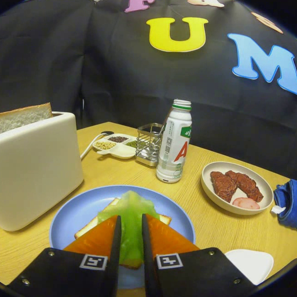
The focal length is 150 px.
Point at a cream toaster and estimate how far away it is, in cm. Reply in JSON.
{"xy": [21, 179], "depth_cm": 16.5}
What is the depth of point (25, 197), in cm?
17.6
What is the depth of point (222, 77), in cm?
43.3
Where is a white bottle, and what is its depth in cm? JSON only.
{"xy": [174, 145], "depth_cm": 29.4}
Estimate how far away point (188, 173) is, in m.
0.383
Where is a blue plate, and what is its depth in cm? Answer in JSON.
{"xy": [73, 211], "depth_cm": 21.7}
